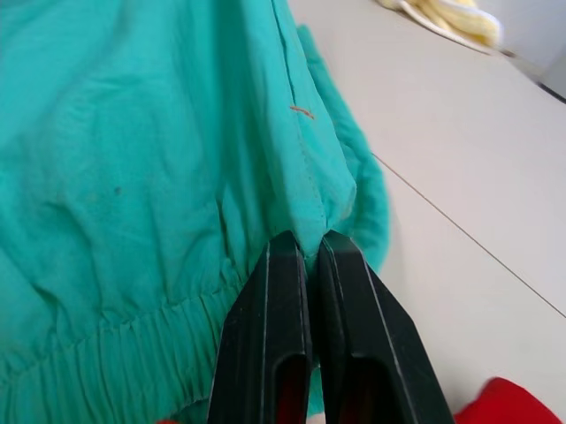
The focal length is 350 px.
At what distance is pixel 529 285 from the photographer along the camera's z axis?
21.5 cm

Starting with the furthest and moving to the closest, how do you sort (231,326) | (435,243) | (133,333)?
1. (435,243)
2. (133,333)
3. (231,326)

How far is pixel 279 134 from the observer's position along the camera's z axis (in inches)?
3.92

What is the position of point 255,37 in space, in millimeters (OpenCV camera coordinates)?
(-10, -60, 122)

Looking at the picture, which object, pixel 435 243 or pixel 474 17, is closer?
pixel 435 243

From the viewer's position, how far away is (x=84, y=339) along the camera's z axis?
0.298ft

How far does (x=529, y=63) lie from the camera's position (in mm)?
509

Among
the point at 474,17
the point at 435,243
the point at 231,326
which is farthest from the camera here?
the point at 474,17

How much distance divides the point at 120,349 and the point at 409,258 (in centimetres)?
16.7

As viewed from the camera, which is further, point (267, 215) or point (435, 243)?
point (435, 243)

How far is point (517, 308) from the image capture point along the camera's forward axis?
20.1cm

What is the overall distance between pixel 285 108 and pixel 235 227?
0.041 meters

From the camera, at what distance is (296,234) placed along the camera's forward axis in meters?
0.084

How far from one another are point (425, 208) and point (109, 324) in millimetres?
215

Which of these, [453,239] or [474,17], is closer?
[453,239]

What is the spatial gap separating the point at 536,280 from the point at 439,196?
81 mm

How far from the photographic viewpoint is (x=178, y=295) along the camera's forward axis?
0.334ft

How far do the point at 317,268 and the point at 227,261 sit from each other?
4.0cm

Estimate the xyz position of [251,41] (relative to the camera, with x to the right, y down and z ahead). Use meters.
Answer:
(-0.011, -0.059, 0.122)

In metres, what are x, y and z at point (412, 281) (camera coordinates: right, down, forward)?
(0.074, 0.041, 0.197)

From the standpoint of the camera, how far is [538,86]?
1.516ft

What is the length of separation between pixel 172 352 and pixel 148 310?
1.5cm

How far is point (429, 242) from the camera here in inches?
8.79
